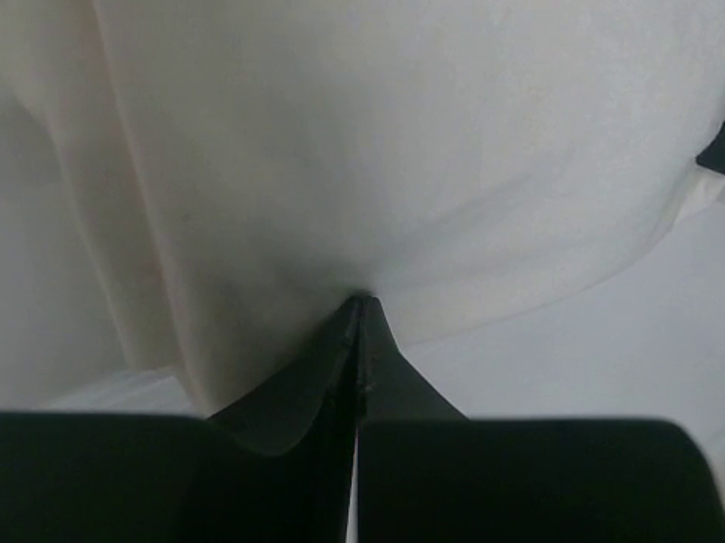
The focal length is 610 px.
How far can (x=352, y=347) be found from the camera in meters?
0.113

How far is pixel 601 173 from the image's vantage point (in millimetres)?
169

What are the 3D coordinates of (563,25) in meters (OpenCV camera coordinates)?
(0.048, -0.058, 0.139)

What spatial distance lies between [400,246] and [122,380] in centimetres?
7.0

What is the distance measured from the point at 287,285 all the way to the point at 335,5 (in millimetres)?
62

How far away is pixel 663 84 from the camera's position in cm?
16.5

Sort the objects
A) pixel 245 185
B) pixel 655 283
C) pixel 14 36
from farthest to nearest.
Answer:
pixel 655 283
pixel 245 185
pixel 14 36

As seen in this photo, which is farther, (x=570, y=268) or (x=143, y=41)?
(x=570, y=268)

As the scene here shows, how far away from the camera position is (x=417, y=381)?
95mm

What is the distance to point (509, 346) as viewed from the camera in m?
0.208

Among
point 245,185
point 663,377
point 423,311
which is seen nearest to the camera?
point 245,185

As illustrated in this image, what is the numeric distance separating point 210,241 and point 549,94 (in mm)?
88

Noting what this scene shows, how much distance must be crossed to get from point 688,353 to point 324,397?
0.260m

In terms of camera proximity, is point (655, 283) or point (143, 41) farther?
point (655, 283)

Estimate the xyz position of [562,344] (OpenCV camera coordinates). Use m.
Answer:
(0.074, 0.027, 0.226)

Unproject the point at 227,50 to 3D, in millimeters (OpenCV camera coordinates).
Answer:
(-24, -40, 108)

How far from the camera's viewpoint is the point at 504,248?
0.166 m

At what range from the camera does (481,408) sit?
21.8cm

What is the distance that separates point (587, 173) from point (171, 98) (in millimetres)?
112

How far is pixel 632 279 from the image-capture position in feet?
0.755

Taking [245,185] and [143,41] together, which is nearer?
[143,41]

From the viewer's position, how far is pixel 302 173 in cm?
12.7
